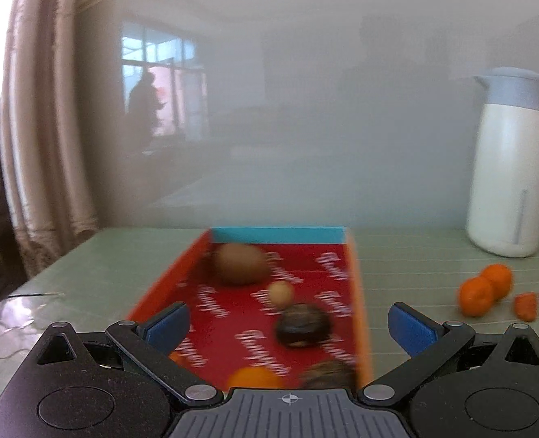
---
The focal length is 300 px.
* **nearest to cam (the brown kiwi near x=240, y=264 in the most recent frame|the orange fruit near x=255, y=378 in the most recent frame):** The orange fruit.
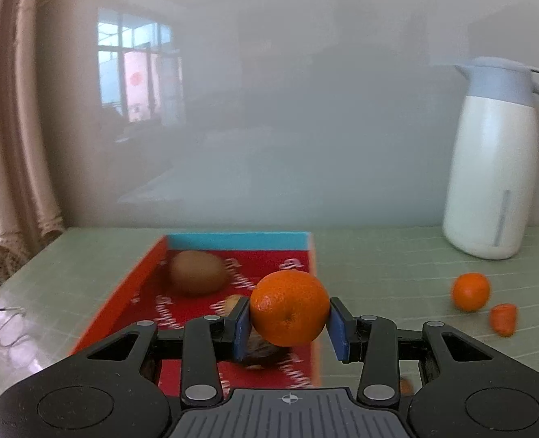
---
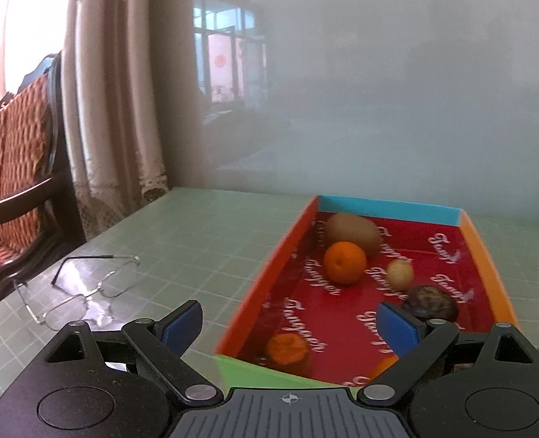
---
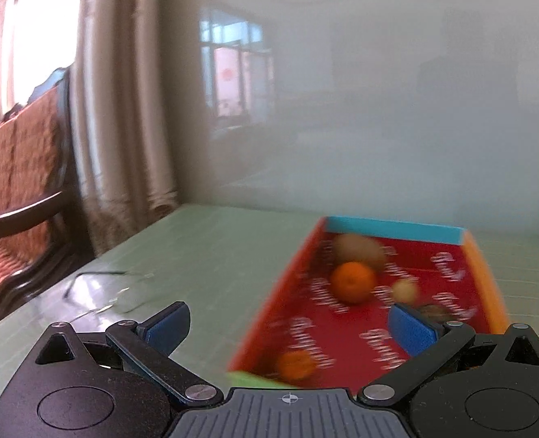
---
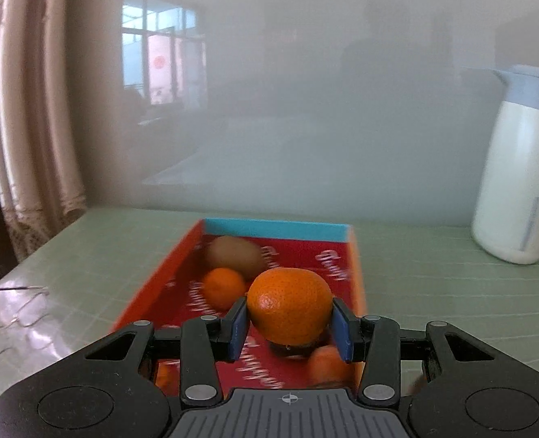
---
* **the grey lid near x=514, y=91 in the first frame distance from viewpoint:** 27 cm.
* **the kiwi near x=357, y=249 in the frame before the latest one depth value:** 30 cm.
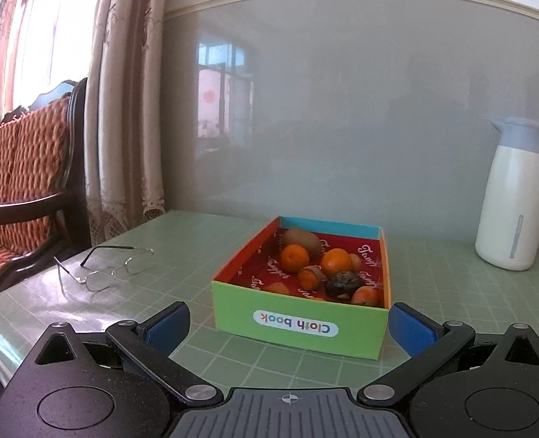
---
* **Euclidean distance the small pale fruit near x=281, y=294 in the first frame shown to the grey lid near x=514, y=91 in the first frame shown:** 39 cm.
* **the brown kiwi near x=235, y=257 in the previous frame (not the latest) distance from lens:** 30 cm.
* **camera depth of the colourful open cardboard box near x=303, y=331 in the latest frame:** 26 cm.
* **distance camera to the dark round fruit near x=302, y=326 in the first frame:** 23 cm.
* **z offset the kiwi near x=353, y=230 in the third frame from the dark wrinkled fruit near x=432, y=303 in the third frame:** 9 cm.
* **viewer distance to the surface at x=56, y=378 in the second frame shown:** 6 cm.
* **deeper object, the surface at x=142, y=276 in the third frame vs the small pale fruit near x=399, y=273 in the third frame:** The surface at x=142, y=276 in the third frame.
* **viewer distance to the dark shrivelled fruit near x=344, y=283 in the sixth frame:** 34 cm.
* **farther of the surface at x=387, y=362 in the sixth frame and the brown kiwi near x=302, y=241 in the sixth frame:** The brown kiwi near x=302, y=241 in the sixth frame.
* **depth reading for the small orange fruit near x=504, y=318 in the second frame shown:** 21 cm.
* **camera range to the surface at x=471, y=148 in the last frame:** 49 cm.
